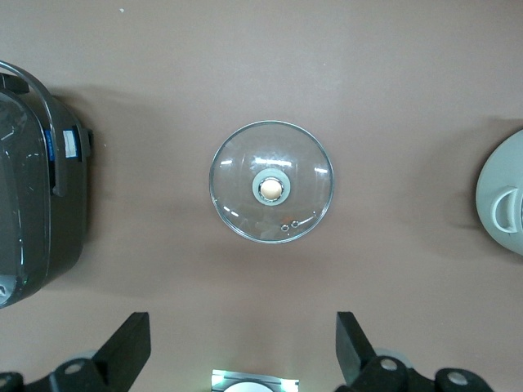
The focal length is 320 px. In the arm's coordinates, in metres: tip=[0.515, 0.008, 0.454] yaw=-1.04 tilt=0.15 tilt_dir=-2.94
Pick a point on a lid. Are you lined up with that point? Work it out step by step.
Lid: at (271, 182)
Where the gripper would land: (269, 180)
Gap right in the image ≈ 0.003 m
Gap up in the image ≈ -0.003 m
Image right, in the arm's axes = (cos(yaw), sin(yaw)) = (cos(-1.04), sin(-1.04)) = (0.506, -0.862)
Image up, in the arm's axes = (-sin(yaw), cos(yaw)) = (0.862, 0.506)
Move = gap right × image right + gap up × image up = 0.003 × (0.506, -0.862) + (-0.003) × (0.862, 0.506) = (-0.001, -0.004) m
Target = tip + move = (0.515, 0.008) + (-0.001, -0.004) = (0.514, 0.004) m
Distance to move = √((-0.001)² + (-0.004)²) = 0.004 m
Lined up (within 0.02 m)? 0.004 < 0.02, so yes
